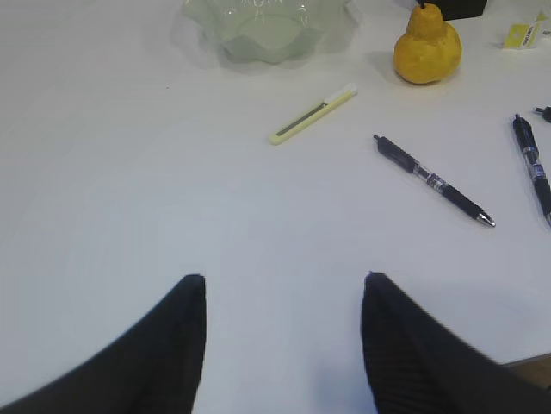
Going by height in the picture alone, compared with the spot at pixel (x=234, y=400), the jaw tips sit higher.
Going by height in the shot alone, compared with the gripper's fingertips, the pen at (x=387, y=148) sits higher.
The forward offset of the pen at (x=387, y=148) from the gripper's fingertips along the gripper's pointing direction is 12.8 in.
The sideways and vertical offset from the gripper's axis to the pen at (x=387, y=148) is 4.4 in to the right and 1.6 in down.
